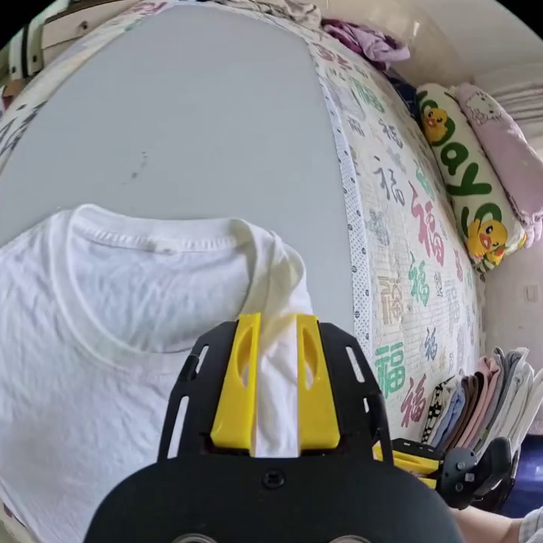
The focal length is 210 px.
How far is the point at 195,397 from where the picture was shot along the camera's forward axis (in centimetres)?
6.7

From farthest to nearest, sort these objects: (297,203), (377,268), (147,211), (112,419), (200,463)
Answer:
(377,268), (297,203), (147,211), (112,419), (200,463)

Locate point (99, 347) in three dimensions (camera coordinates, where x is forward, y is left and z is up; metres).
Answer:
(0.121, 0.128, -0.049)

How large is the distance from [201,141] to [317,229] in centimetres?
16.5

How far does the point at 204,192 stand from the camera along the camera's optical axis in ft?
0.64

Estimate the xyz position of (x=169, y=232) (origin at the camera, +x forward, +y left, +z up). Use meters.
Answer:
(0.163, 0.081, 0.034)

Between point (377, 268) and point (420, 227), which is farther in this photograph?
point (420, 227)

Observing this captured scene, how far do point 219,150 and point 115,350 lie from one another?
216mm

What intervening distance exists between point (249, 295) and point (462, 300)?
2.559ft

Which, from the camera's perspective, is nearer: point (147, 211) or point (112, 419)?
point (112, 419)

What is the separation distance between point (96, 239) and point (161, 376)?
11.8 cm

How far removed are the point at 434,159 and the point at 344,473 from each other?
1.18 meters

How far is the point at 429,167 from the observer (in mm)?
649

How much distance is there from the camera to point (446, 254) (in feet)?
1.67

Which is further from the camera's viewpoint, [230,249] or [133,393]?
[230,249]

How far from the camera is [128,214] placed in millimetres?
154

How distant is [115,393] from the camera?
11.7 cm

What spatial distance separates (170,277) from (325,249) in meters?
0.17

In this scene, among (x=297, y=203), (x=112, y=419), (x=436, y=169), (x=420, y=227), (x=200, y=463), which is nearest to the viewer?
(x=200, y=463)

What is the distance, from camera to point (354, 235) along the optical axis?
285mm

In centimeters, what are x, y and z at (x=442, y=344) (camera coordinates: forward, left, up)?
(39.7, -41.7, -15.8)

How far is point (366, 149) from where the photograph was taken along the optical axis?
0.39m

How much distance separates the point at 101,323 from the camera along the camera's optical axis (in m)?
0.13
